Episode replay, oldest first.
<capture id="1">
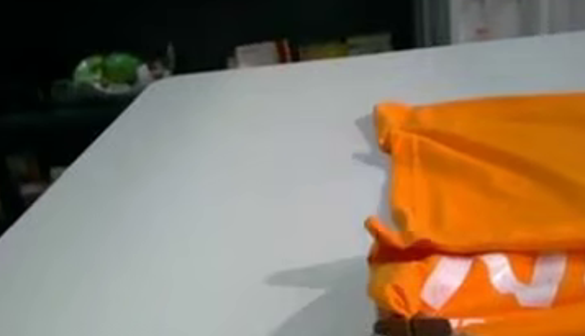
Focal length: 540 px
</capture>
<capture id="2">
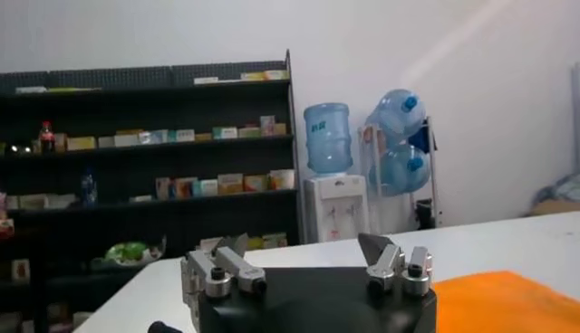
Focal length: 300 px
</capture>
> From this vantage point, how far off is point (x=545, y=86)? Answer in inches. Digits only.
85.3
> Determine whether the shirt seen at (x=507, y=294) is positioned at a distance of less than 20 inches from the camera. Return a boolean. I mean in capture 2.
true
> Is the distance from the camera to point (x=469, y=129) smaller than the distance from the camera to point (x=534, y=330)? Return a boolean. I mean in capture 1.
false
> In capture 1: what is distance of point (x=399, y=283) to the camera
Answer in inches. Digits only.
9.7
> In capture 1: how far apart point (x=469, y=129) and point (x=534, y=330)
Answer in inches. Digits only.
8.7
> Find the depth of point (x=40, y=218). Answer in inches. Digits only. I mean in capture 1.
16.2
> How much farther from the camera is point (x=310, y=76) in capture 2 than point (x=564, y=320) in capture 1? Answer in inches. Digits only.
69.1
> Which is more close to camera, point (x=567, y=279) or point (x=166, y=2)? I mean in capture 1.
point (x=567, y=279)
